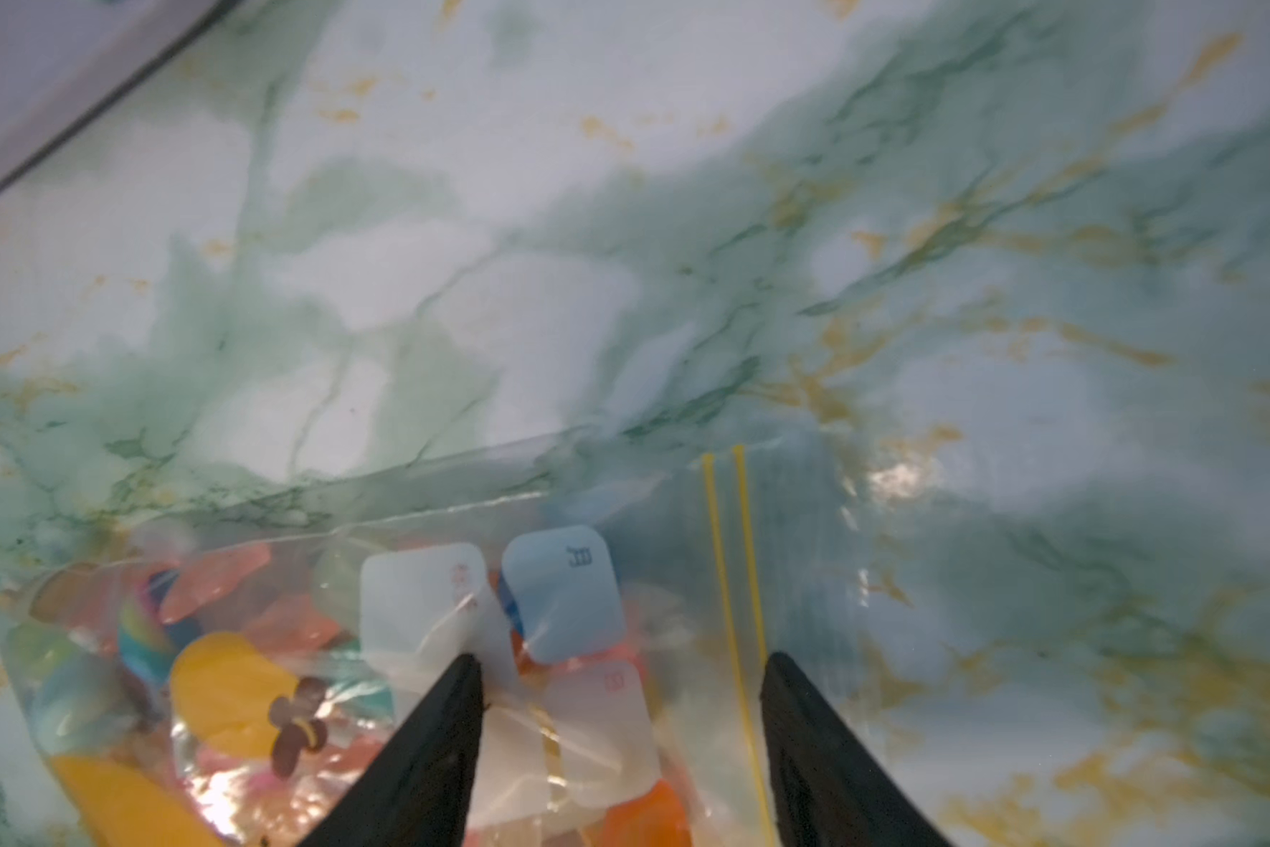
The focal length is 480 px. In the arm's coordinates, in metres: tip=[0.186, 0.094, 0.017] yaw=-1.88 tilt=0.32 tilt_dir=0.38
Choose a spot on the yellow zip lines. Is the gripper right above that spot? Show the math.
Yellow zip lines: at (736, 582)
Where the gripper would land: (620, 646)
Gap right in the picture ≈ 0.023 m
Gap up in the picture ≈ 0.018 m
Picture right, in the arm's axes = (cos(yaw), sin(yaw)) = (cos(-1.88), sin(-1.88)) = (-0.304, -0.953)
Picture up, in the arm's axes = (-sin(yaw), cos(yaw)) = (0.953, -0.304)
Move = gap right · picture right + gap up · picture up = 0.023 · (-0.304, -0.953) + 0.018 · (0.953, -0.304) = (0.010, -0.027) m
New position = tip + move = (0.186, 0.094) + (0.010, -0.027) = (0.196, 0.067) m
Distance to move = √(0.010² + (-0.027)²) = 0.029 m
Lined up (within 0.02 m)? 0.029 ≥ 0.02, so no
